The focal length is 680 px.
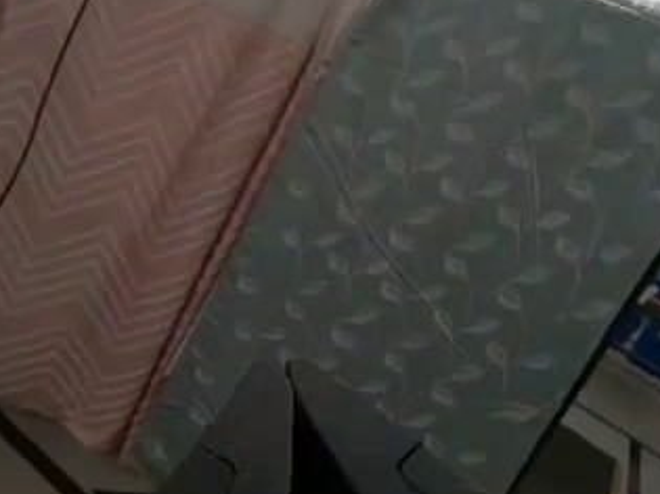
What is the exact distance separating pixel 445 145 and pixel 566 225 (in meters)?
0.332

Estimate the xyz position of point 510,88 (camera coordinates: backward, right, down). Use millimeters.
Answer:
(-1658, 406, -364)

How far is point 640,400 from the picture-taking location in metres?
5.087

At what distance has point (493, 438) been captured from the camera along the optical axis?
1.742m

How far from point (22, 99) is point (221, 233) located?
0.633 meters

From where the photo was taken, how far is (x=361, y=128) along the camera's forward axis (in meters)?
1.762

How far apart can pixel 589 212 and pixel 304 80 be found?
740mm

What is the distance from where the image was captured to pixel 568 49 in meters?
1.609

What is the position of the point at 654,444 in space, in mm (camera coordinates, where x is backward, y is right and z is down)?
(-4483, 1973, 1227)

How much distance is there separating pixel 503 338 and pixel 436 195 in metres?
0.381

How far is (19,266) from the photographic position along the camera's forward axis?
180.9 cm

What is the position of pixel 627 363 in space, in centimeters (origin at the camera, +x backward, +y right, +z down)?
(-525.6, 211.7, 84.8)

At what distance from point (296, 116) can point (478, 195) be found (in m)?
0.497

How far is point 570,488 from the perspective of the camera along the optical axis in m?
3.539

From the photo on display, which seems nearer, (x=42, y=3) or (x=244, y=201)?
(x=42, y=3)

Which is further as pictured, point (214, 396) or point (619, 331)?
point (214, 396)

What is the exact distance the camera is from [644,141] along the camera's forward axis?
157.7 centimetres

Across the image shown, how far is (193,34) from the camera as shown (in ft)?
5.517

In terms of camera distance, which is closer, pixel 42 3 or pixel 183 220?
pixel 42 3

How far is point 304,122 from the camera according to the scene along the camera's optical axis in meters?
1.790

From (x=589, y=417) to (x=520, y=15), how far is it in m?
3.530
